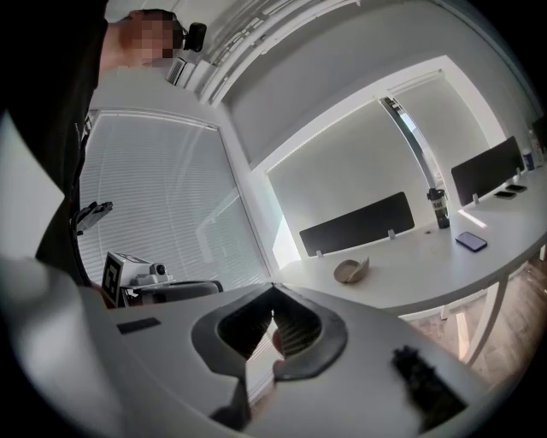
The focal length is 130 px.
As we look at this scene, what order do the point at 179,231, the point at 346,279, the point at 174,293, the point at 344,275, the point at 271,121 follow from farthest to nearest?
the point at 271,121 → the point at 179,231 → the point at 344,275 → the point at 346,279 → the point at 174,293

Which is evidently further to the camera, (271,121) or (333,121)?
(271,121)

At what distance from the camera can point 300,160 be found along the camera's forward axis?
1142 mm

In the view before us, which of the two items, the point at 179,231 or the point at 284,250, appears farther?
the point at 284,250

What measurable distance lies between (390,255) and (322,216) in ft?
2.109

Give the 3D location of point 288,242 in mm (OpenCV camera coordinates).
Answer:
(139, 242, 1298)

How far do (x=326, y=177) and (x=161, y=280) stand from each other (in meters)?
1.159

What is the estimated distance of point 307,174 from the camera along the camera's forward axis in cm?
112.4

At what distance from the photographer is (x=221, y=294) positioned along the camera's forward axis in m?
0.084

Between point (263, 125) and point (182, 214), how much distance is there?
1.173 m

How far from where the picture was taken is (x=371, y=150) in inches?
30.57

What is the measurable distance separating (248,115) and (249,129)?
208 millimetres

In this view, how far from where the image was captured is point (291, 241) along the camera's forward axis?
130.6 centimetres

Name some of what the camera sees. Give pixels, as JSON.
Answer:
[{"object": "case", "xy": [352, 270]}]

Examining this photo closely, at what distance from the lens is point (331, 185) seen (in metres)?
1.010

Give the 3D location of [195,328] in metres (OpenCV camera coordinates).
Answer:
(-0.037, 0.051, 0.044)

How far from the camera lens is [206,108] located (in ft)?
3.858

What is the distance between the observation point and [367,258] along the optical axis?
48.7 centimetres
